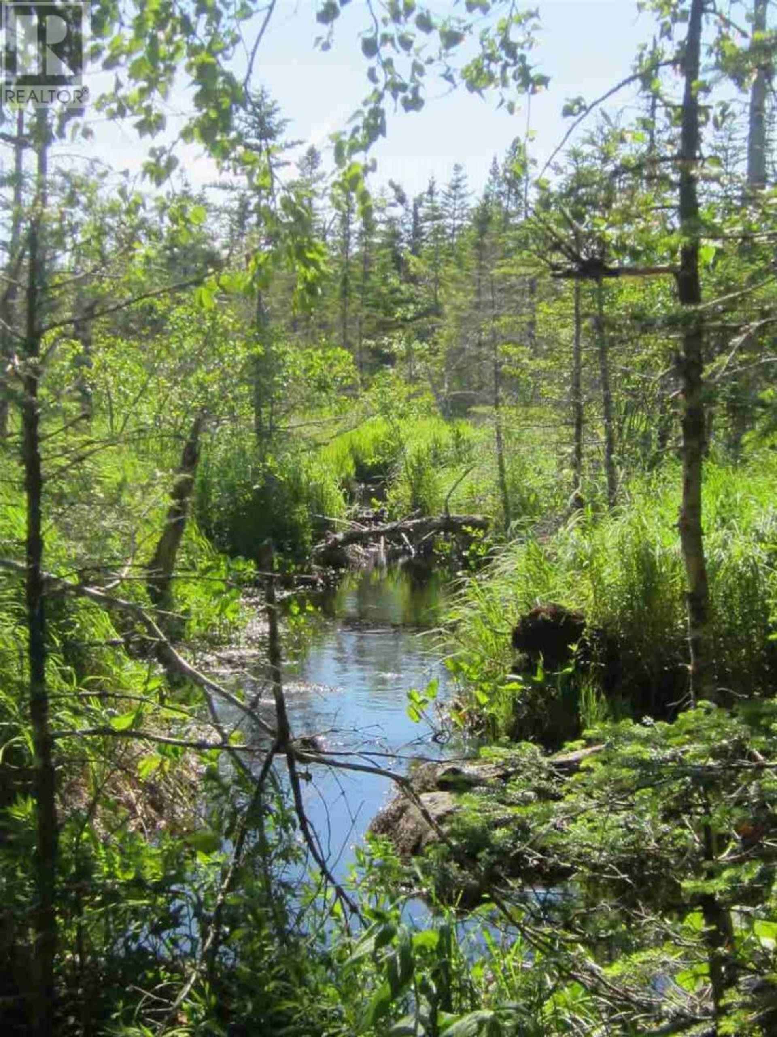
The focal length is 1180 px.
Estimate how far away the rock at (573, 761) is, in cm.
592.2
